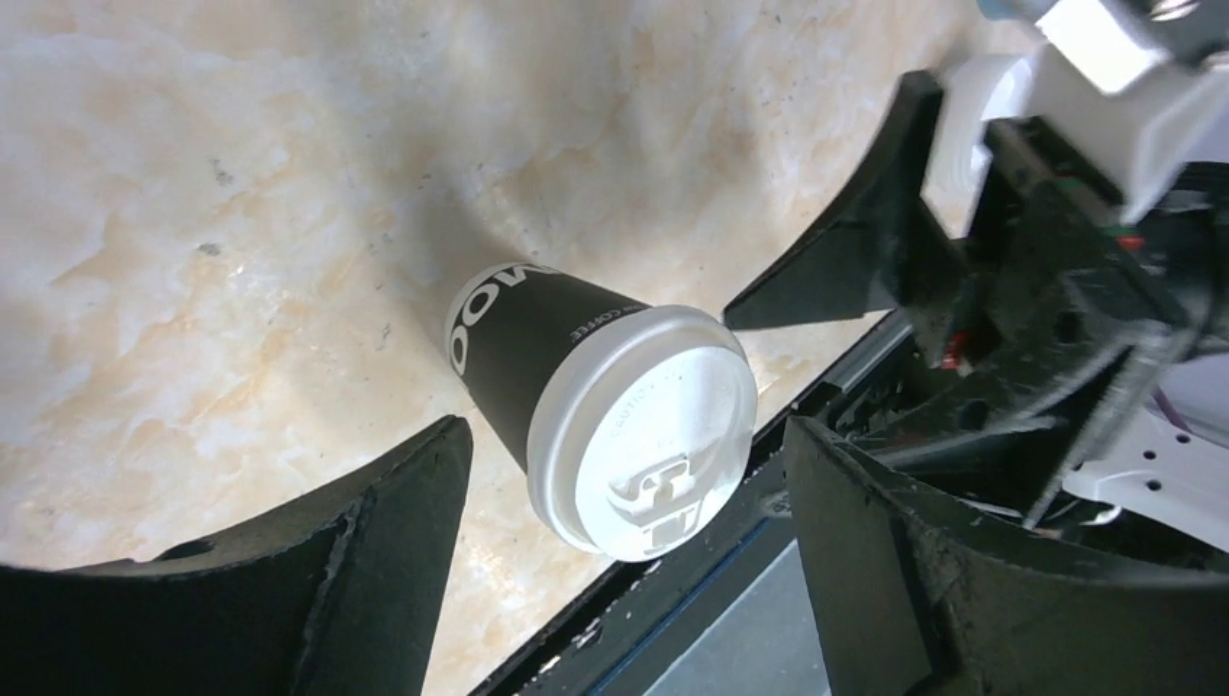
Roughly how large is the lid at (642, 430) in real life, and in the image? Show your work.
Actual span ≈ 8.3 cm
Edges: (608, 555), (676, 307)
Span in the image = √((676 - 608)² + (555 - 307)²) = 257 px
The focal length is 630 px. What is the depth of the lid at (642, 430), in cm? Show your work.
Distance = focal length × actual span / span in the image = 630 × 8.3 / 257 = 20.3 cm
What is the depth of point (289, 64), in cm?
19.9
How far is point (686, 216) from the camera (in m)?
0.332
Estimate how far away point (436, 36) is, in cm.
22.4
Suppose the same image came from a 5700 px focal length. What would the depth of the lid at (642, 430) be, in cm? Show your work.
Distance = focal length × actual span / span in the image = 5700 × 8.3 / 257 = 184.1 cm
